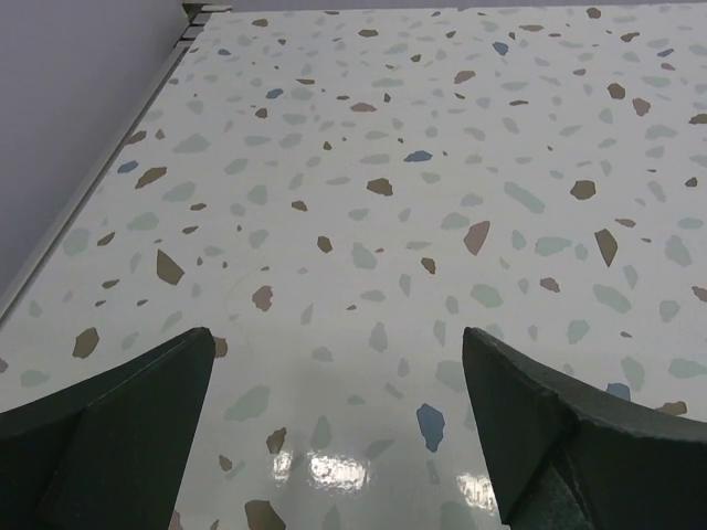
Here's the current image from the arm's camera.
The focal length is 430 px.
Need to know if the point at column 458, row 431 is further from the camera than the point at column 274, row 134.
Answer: No
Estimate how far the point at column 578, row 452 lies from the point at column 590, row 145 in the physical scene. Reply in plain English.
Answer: Taking depth into account, the point at column 590, row 145 and the point at column 578, row 452 are 27.8 centimetres apart.
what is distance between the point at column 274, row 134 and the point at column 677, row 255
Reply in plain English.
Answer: The direct distance between the point at column 274, row 134 and the point at column 677, row 255 works out to 27.9 centimetres.
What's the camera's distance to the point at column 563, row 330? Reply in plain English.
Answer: The distance from the camera to the point at column 563, row 330 is 22.2 centimetres.
